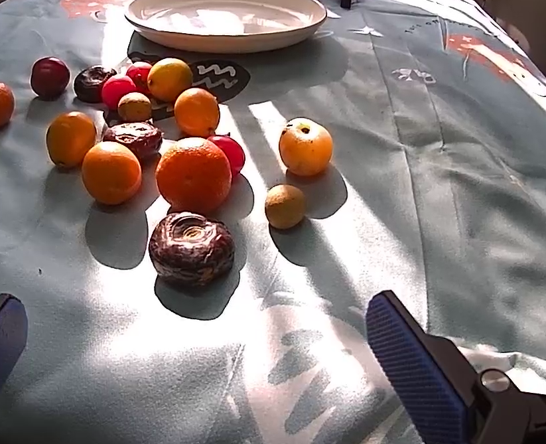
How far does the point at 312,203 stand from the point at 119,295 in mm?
132

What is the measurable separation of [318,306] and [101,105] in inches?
10.25

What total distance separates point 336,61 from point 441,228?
0.256m

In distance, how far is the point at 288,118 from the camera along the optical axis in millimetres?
336

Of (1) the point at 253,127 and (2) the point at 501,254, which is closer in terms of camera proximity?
(2) the point at 501,254

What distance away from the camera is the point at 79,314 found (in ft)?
0.572

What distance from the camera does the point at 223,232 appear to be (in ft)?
0.698

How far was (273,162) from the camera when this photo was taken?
295 millimetres

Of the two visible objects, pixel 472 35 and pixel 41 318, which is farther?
pixel 472 35

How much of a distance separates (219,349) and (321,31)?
0.463 meters

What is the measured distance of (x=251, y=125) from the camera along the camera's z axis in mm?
327

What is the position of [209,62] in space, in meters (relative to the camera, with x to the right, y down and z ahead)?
(-0.064, -0.168, 0.403)

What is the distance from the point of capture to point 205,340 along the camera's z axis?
0.173 metres

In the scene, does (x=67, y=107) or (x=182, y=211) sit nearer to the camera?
(x=182, y=211)

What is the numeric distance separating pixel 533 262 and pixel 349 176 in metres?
0.145

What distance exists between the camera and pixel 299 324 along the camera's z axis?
192 millimetres

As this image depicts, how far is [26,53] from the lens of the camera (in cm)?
40.4

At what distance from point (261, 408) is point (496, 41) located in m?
0.646

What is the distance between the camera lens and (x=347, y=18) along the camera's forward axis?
543mm

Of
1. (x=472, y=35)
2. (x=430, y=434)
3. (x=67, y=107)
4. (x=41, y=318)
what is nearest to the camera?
(x=430, y=434)

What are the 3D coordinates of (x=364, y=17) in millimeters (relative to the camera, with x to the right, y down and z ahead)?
(149, -299, 549)

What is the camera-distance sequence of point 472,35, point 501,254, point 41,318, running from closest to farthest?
point 41,318 → point 501,254 → point 472,35

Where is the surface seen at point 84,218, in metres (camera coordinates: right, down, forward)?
(-0.117, -0.001, 0.237)
